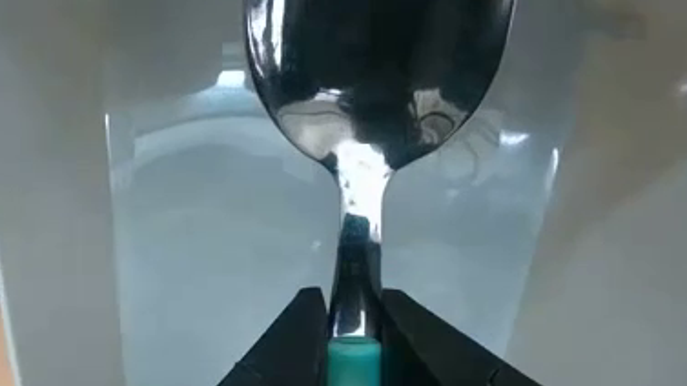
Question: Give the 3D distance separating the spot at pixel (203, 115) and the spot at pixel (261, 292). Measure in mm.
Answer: ~58 mm

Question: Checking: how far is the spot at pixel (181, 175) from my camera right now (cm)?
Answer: ~16.6 cm

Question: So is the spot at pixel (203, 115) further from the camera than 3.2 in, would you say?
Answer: yes

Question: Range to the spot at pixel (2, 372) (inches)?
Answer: ~7.5 in

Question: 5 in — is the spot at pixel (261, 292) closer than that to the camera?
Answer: no

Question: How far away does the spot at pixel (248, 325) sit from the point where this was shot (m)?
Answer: ~0.187 m

